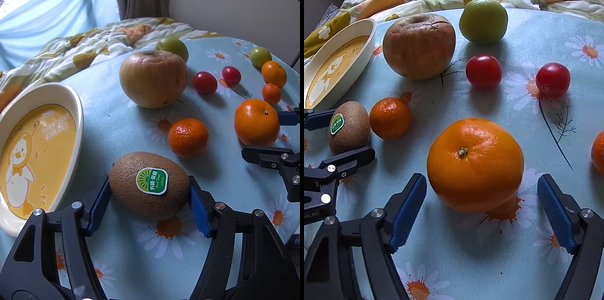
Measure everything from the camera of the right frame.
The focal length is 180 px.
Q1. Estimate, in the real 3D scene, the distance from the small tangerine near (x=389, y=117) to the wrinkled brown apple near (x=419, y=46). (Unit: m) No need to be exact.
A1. Roughly 0.06m.

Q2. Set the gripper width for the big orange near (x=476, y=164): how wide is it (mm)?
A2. Roughly 53mm.

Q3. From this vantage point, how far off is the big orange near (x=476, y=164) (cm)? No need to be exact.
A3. Roughly 9cm.

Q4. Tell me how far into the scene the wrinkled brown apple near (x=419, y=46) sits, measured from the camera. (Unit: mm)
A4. Roughly 126mm.

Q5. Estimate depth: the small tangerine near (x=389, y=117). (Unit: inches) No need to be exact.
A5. Roughly 5in.

